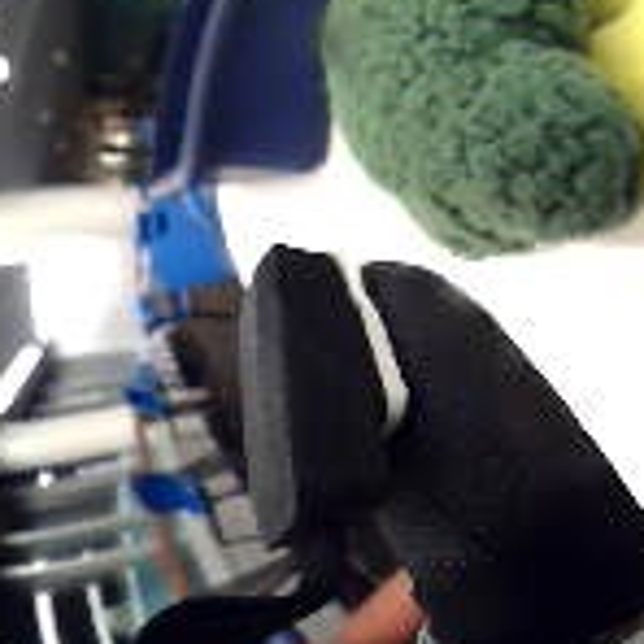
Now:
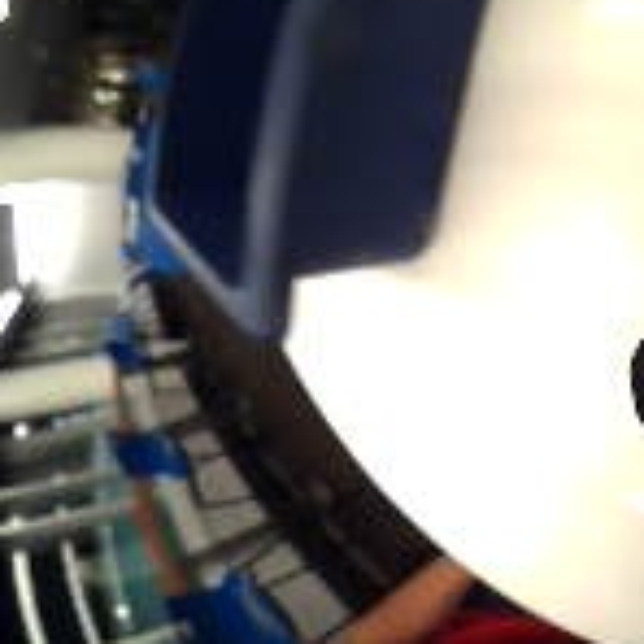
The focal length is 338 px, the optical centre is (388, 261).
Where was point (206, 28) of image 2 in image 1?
[176, 54]
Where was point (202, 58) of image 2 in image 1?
[174, 76]
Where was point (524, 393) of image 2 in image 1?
[397, 254]
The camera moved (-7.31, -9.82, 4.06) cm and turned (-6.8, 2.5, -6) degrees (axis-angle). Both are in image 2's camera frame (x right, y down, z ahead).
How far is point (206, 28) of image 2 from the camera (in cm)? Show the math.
Match in image 1: (176, 54)
Lens distortion: too large to triangulate
Depth by eye ≈ 21.7 cm
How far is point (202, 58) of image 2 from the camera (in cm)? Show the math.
Match in image 1: (174, 76)
Lens distortion: too large to triangulate
Depth by eye ≈ 22.5 cm
